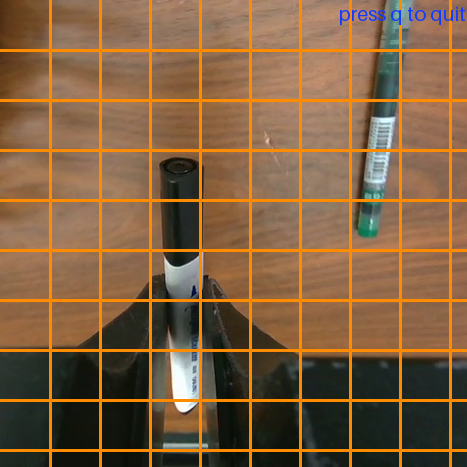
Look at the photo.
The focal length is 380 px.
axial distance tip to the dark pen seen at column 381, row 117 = 0.065 m
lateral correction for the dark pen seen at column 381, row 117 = right
